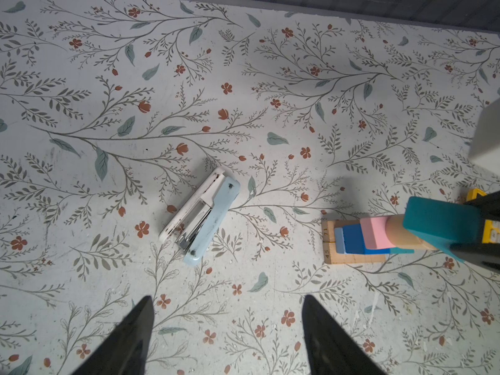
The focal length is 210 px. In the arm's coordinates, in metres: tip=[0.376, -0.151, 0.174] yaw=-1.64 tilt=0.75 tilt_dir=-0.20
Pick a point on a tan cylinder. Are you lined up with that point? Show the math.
Tan cylinder: at (401, 237)
Going straight down, the gripper lands at: (208, 274)
Offset right in the picture ~ 0.171 m
Offset up in the picture ~ 0.033 m
Picture right, in the arm's axes = (cos(yaw), sin(yaw)) = (cos(-1.64), sin(-1.64)) = (-0.069, -0.998)
Picture up, in the arm's axes = (-sin(yaw), cos(yaw)) = (0.998, -0.069)
Move = offset right * picture right + offset up * picture up = 0.171 * (-0.069, -0.998) + 0.033 * (0.998, -0.069) = (0.021, -0.173) m
Target = tip + move = (0.376, -0.151) + (0.021, -0.173) = (0.397, -0.324) m
Length of the move = sqrt(0.021**2 + (-0.173)**2) = 0.174 m
Lined up (within 0.02 m)? 0.174 >= 0.02, so no
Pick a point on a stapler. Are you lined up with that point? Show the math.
Stapler: at (194, 224)
Going straight down, the gripper lands at: (208, 274)
Offset right in the picture ~ -0.016 m
Offset up in the picture ~ 0.050 m
Picture right, in the arm's axes = (cos(yaw), sin(yaw)) = (cos(-1.64), sin(-1.64)) = (-0.069, -0.998)
Picture up, in the arm's axes = (-sin(yaw), cos(yaw)) = (0.998, -0.069)
Move = offset right * picture right + offset up * picture up = -0.016 * (-0.069, -0.998) + 0.050 * (0.998, -0.069) = (0.051, 0.013) m
Target = tip + move = (0.376, -0.151) + (0.051, 0.013) = (0.427, -0.138) m
Length of the move = sqrt(0.051**2 + 0.013**2) = 0.053 m
Lined up (within 0.02 m)? 0.053 >= 0.02, so no
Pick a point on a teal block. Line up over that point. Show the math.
Teal block: at (444, 223)
Going straight down, the gripper lands at: (208, 274)
Offset right in the picture ~ 0.176 m
Offset up in the picture ~ 0.041 m
Picture right, in the arm's axes = (cos(yaw), sin(yaw)) = (cos(-1.64), sin(-1.64)) = (-0.069, -0.998)
Picture up, in the arm's axes = (-sin(yaw), cos(yaw)) = (0.998, -0.069)
Move = offset right * picture right + offset up * picture up = 0.176 * (-0.069, -0.998) + 0.041 * (0.998, -0.069) = (0.029, -0.178) m
Target = tip + move = (0.376, -0.151) + (0.029, -0.178) = (0.405, -0.329) m
Length of the move = sqrt(0.029**2 + (-0.178)**2) = 0.180 m
Lined up to begin with (within 0.02 m)? 0.180 >= 0.02, so no
